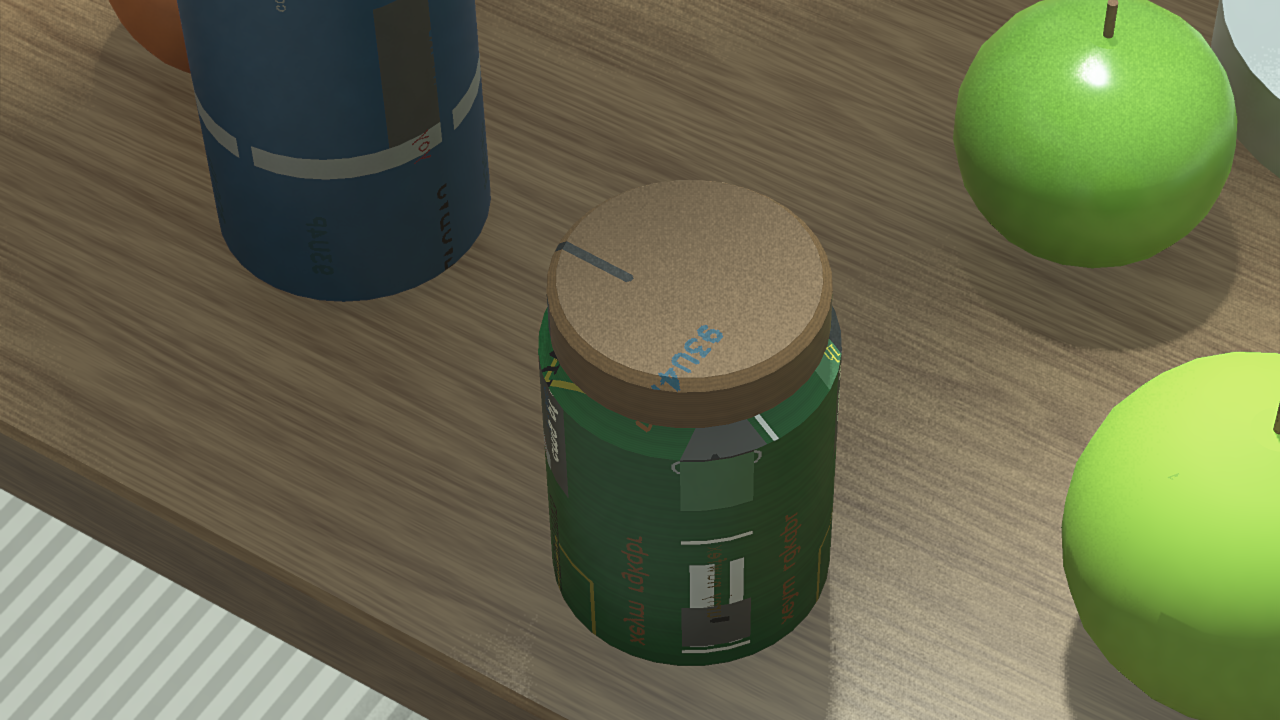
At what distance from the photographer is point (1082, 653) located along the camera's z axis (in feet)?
2.03

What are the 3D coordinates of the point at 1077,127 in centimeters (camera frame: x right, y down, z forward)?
(10.1, -5.4, 65.0)

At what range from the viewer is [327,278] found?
0.68m

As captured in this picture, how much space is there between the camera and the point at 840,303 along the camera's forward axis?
68.8 cm

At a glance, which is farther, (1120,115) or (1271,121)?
(1271,121)

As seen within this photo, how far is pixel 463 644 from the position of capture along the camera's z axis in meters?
0.62

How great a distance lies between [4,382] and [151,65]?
112mm

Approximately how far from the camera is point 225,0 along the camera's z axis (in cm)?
61.5

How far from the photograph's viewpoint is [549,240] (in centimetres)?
70.3

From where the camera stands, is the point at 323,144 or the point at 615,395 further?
the point at 323,144

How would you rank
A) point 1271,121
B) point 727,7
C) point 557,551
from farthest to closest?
point 727,7 → point 1271,121 → point 557,551

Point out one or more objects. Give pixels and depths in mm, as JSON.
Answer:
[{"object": "jar", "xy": [690, 420], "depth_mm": 552}]

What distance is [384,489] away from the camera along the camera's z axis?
2.143ft

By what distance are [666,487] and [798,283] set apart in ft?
0.16

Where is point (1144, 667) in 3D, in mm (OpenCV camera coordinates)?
(103, 63, 577)

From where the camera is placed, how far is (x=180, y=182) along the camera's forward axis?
71.9cm

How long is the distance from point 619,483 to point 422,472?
0.323 ft

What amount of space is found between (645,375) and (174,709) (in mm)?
1141
